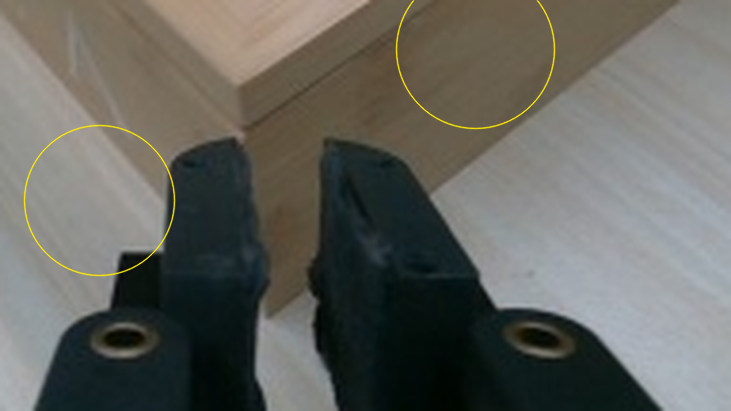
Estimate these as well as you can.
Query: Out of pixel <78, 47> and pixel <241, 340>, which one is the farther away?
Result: Pixel <78, 47>.
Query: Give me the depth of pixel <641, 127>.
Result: Maybe 22.7 centimetres.
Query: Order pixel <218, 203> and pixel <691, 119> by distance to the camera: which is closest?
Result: That would be pixel <218, 203>.
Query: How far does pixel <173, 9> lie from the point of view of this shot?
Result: Approximately 12.6 centimetres.
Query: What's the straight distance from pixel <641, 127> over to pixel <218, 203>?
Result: About 16.6 centimetres.
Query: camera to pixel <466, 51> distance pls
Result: Looks like 16.8 centimetres.
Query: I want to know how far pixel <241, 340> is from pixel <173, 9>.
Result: The distance is about 6.9 centimetres.
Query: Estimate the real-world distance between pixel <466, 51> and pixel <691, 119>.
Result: Estimated: 8.6 centimetres.
